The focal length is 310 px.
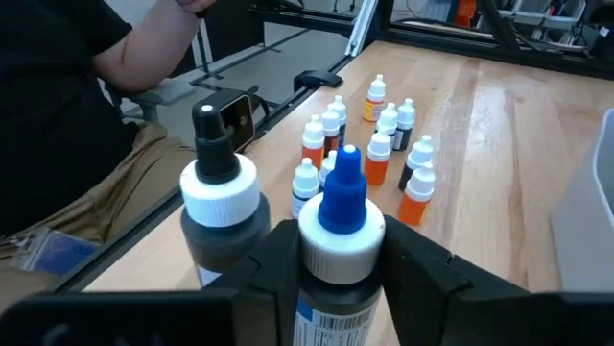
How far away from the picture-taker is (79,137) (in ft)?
1.540

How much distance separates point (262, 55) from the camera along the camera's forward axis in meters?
2.746

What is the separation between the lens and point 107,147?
515mm

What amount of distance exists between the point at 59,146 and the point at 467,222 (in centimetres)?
53.0

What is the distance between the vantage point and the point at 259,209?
0.387 ft

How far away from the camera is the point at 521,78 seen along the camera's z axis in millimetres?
450

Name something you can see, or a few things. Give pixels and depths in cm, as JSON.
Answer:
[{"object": "seated person", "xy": [67, 115], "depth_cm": 45.5}, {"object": "black-tipped bottle", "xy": [219, 193], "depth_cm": 10.4}, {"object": "blue-tipped bottle", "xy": [342, 216], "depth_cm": 8.7}]

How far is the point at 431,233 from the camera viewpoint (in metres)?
0.217

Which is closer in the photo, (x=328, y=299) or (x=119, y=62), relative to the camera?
(x=328, y=299)

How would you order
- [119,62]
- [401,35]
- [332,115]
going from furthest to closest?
1. [119,62]
2. [401,35]
3. [332,115]

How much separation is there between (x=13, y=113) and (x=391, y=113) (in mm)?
473

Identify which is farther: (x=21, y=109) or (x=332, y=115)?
(x=21, y=109)

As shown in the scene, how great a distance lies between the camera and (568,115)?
36.4cm

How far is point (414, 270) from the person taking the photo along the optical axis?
73 millimetres

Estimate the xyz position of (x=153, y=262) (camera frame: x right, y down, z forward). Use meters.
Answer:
(-0.096, 0.054, 0.191)

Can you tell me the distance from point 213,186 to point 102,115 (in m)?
0.521

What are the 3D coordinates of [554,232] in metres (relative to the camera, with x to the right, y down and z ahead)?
(0.171, 0.040, 0.215)

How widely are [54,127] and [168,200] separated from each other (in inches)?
13.41
